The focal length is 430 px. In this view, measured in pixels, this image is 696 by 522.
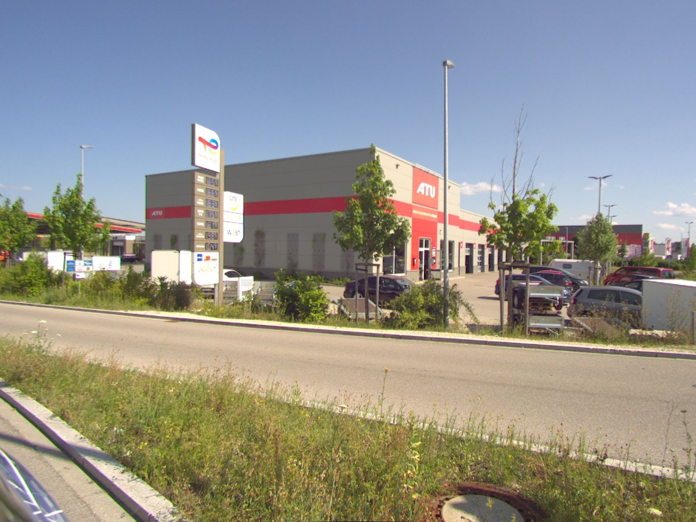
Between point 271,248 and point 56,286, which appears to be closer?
point 56,286

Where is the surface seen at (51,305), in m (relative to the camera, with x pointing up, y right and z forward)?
(-1.70, -11.56, 17.36)

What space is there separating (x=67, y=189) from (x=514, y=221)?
2009cm

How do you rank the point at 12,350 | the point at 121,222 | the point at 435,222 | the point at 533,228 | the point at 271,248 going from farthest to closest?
the point at 121,222, the point at 435,222, the point at 271,248, the point at 533,228, the point at 12,350

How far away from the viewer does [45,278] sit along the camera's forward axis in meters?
22.5

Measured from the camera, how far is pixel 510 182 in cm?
1035

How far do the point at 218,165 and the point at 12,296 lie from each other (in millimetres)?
13477

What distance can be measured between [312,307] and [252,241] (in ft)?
74.6

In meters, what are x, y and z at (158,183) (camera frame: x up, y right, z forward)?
(7.01, -17.57, 41.00)

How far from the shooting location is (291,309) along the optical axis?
47.4 feet

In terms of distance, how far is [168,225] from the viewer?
40239 millimetres

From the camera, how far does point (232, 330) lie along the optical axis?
34.1 ft

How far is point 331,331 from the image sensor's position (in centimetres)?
974

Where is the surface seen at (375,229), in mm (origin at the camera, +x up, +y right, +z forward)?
(928, 837, 13060)

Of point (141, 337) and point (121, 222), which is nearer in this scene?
point (141, 337)

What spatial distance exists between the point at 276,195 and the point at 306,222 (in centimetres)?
348

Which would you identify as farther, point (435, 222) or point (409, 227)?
point (435, 222)

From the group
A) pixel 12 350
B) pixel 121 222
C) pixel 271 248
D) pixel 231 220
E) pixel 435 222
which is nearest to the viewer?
pixel 12 350

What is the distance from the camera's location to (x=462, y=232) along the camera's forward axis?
47353 millimetres

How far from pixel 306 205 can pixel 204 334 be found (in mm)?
22303

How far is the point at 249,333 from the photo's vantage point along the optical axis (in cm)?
1009

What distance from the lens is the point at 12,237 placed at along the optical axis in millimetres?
24197

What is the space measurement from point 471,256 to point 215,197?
132 ft
